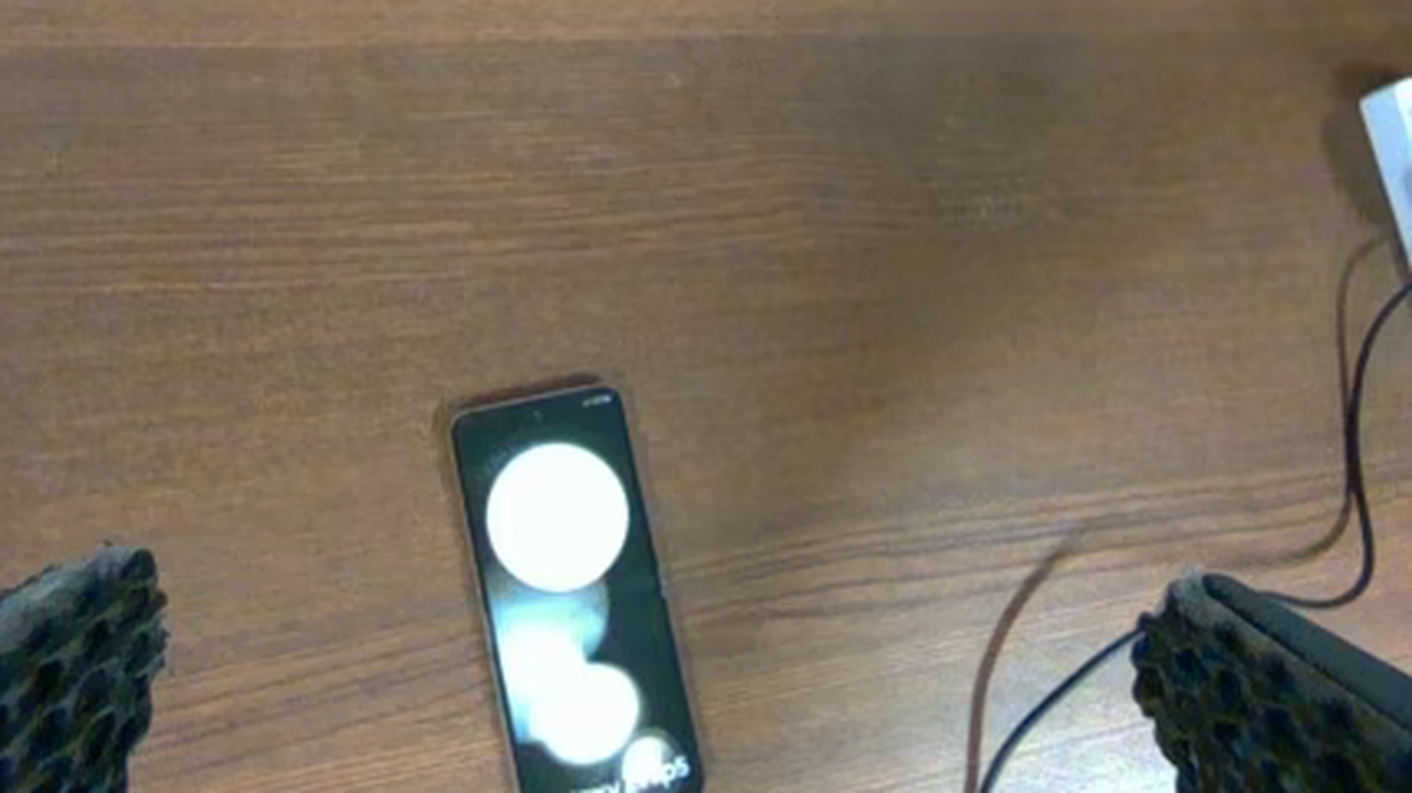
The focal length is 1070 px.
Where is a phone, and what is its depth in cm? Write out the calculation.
Position in the image: (597, 722)
Edge pixels: (488, 631), (662, 593)
Apparent size = sqrt((662 - 488)**2 + (631 - 593)**2) = 178 px
Real size ~ 6.9 cm
Distance = focal length * real size / apparent size = 1070 * 6.9 / 178 = 41.5 cm
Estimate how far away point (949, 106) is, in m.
0.545
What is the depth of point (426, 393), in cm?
42.9
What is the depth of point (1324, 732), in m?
0.075
